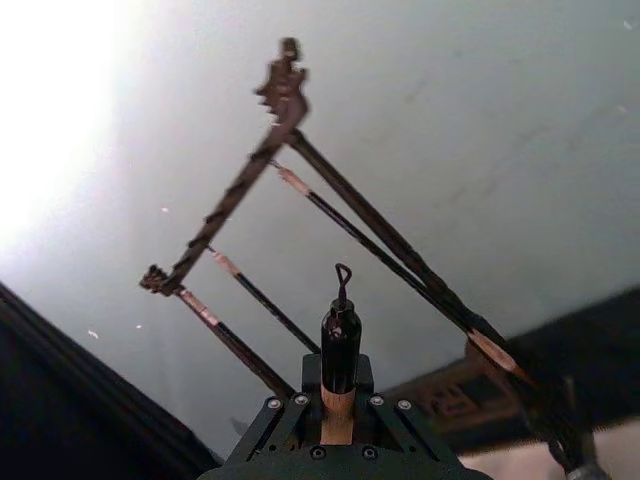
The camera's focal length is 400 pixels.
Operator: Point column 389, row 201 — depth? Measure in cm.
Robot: 45.2
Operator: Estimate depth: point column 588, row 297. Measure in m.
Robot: 0.413
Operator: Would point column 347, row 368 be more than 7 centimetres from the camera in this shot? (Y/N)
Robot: Y.
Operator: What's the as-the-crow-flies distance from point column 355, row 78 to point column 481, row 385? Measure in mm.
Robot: 307
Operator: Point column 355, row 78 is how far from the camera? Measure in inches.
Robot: 15.6
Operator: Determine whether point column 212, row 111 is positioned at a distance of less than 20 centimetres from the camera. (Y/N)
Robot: N.
